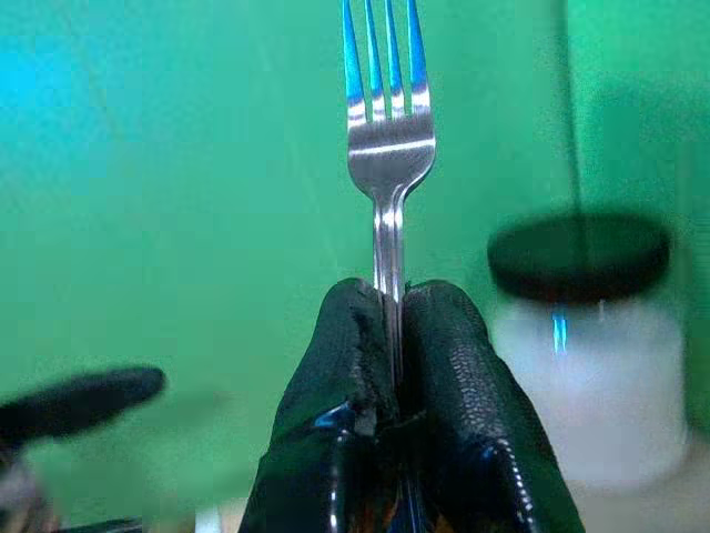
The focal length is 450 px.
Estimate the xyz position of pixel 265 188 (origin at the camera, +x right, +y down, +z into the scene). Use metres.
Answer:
(-0.058, -0.047, 0.289)

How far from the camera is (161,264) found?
11.49 inches

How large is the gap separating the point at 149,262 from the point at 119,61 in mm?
121

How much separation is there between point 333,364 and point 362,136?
6.6cm

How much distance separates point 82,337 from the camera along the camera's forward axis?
29.4 cm

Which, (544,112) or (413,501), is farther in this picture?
(544,112)

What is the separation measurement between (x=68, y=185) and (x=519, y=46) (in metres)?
0.297

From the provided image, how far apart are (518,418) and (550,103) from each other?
0.968 feet

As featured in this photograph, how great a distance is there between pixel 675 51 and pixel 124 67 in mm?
302

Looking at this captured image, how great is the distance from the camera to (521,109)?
11.86 inches

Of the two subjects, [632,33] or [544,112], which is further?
[544,112]

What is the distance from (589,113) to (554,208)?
0.066m

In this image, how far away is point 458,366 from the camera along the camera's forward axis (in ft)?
0.216

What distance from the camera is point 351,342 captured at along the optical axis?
0.224 feet

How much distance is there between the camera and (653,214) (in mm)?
276

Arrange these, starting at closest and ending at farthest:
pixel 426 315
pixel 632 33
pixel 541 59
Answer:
pixel 426 315, pixel 632 33, pixel 541 59

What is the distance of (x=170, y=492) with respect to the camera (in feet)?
1.091

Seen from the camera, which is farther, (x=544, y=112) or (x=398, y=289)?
(x=544, y=112)

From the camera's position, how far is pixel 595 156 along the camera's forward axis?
0.993ft

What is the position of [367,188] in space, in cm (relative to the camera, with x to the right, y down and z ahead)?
(0.3, -1.7, 10.7)

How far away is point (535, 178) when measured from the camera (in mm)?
315

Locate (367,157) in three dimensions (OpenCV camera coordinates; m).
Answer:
(0.003, -0.025, 0.110)

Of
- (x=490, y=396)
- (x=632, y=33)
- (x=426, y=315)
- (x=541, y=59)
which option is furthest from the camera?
(x=541, y=59)
